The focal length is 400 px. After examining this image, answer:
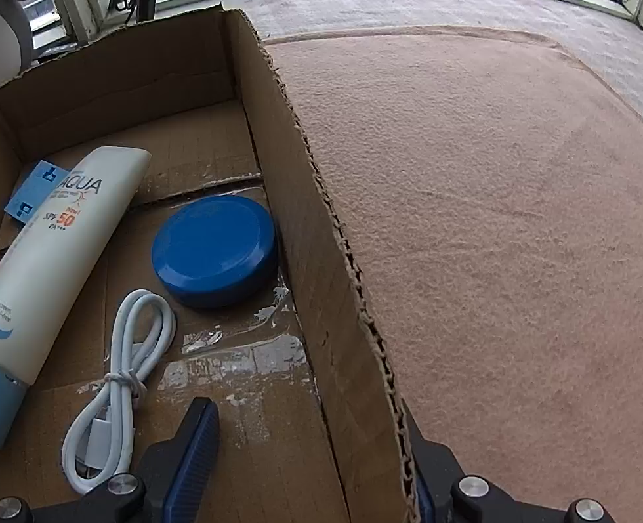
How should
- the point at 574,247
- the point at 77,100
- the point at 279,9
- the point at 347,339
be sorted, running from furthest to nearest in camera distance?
the point at 279,9
the point at 77,100
the point at 574,247
the point at 347,339

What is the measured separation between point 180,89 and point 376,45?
0.515ft

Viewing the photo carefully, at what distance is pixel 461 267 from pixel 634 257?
10.5 centimetres

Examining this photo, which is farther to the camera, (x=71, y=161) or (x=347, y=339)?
(x=71, y=161)

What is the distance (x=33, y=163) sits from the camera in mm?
208

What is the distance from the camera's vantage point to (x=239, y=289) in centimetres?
13.9

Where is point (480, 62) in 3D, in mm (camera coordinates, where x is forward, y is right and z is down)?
(273, 125, -158)

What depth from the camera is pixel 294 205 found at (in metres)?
0.127

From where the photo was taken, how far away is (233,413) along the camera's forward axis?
12.1 centimetres

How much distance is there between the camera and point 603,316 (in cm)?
14.6

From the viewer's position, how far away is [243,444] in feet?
0.378

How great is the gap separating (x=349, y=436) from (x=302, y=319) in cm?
4.8

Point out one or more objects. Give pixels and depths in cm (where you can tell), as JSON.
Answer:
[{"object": "white cable", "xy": [119, 373]}, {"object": "sunscreen tube", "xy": [53, 268], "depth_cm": 12.6}, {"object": "pink-covered tabletop", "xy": [558, 242], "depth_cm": 16.9}]

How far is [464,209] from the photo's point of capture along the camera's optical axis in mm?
179

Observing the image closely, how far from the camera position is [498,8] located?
14.95 inches

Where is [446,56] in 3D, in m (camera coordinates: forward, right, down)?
(0.274, 0.097, -0.159)

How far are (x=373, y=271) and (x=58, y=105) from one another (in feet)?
0.669

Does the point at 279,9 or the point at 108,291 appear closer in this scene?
the point at 108,291
